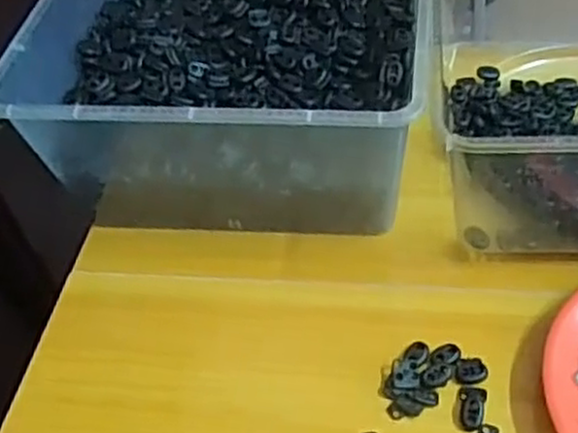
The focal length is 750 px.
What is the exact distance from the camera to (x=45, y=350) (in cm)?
55.3

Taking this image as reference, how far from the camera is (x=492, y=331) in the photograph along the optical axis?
1.752ft

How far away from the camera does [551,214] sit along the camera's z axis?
532 mm

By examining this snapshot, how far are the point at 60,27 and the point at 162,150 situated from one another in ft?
0.468

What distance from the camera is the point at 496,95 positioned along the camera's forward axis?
0.653 metres

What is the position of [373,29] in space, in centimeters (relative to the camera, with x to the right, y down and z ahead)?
(7.2, -15.8, 62.8)

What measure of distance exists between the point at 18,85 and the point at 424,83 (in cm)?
28.9

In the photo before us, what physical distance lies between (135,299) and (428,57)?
273mm

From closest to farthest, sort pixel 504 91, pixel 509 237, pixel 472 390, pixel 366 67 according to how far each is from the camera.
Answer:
pixel 472 390
pixel 509 237
pixel 366 67
pixel 504 91

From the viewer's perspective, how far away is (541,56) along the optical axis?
2.291ft

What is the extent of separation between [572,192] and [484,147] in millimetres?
131

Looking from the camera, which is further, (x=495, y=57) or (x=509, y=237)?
(x=495, y=57)

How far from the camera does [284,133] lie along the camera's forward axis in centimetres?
54.4

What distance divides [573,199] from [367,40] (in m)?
0.217

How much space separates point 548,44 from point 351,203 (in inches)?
11.67

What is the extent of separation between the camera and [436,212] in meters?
0.588

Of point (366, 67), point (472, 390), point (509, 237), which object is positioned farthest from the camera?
point (366, 67)

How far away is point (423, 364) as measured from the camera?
501 millimetres

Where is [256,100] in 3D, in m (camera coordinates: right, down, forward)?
(-0.024, -0.092, 0.605)

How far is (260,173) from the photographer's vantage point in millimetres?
561

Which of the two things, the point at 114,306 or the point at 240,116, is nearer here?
the point at 240,116

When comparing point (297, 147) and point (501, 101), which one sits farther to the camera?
point (501, 101)

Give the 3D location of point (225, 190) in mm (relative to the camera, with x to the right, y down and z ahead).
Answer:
(-46, -19, 574)
